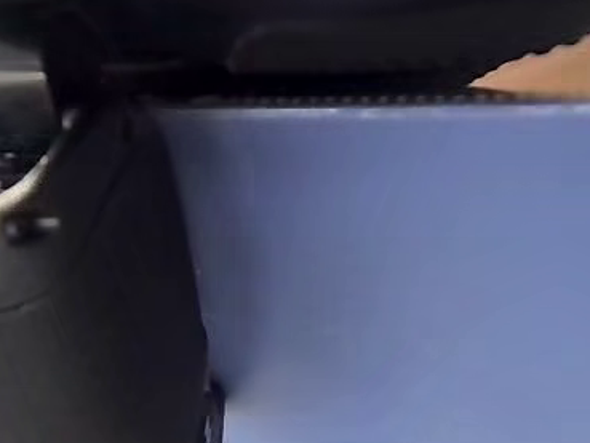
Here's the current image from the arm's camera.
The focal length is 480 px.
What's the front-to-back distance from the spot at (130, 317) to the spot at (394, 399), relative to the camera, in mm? Roughly 35 mm
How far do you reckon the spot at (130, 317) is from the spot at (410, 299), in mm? Roughly 45 mm
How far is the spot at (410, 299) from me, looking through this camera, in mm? Roughly 82 mm
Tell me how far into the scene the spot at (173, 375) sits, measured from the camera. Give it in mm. Roughly 77 mm
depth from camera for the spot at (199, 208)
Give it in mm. Roughly 76 mm
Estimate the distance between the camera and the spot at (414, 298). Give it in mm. Roughly 81 mm
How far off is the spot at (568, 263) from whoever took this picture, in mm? Roughly 71 mm
